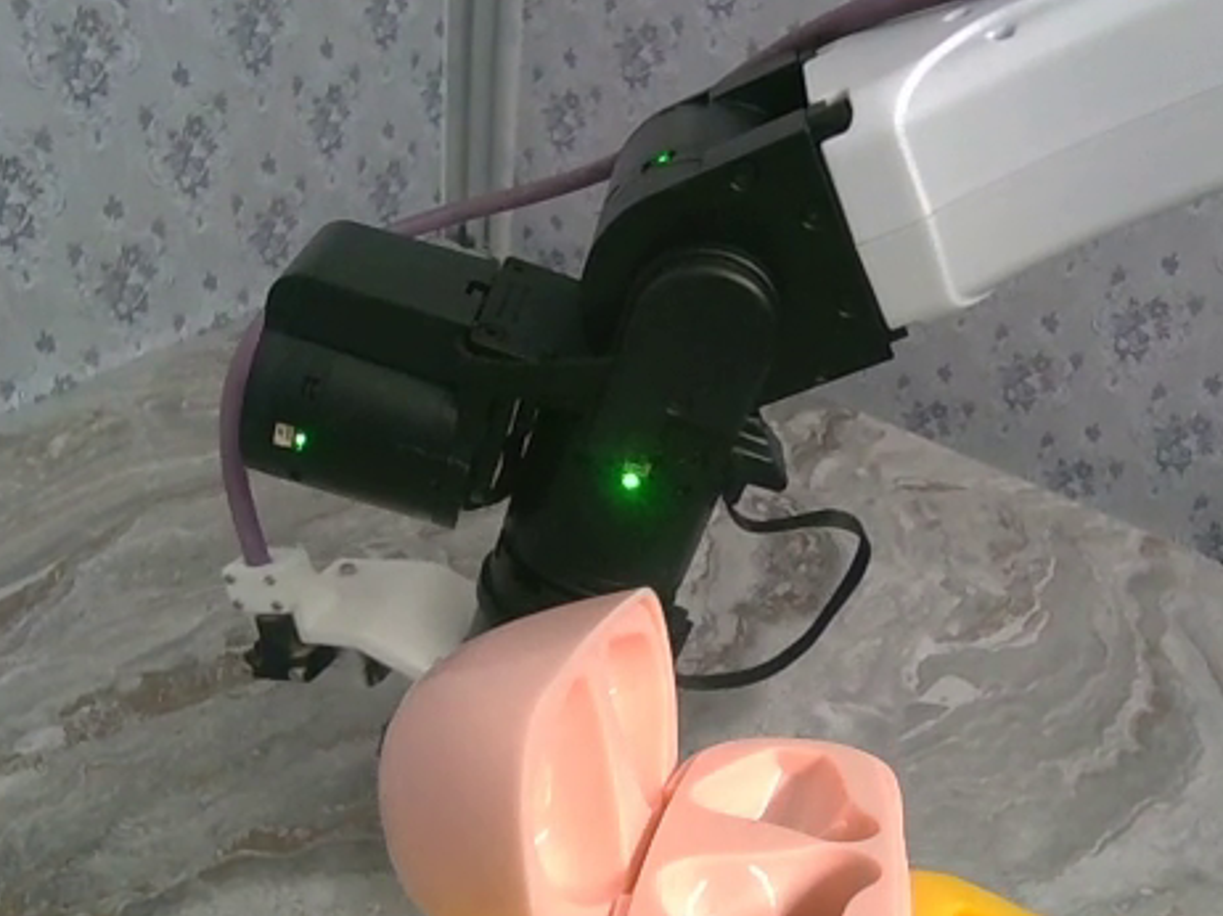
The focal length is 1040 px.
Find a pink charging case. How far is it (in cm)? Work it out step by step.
Pixel: (734, 885)
Edge pixels: (411, 896), (908, 884)
Size in the image = sqrt((908 - 411)^2 + (896 - 884)^2) = 497 px
True size: about 3.5 cm
Depth = focal length * true size / size in the image = 1040 * 3.5 / 497 = 7.3 cm
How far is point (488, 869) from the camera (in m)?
0.062
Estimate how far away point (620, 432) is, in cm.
25.3
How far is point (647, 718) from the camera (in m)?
0.096
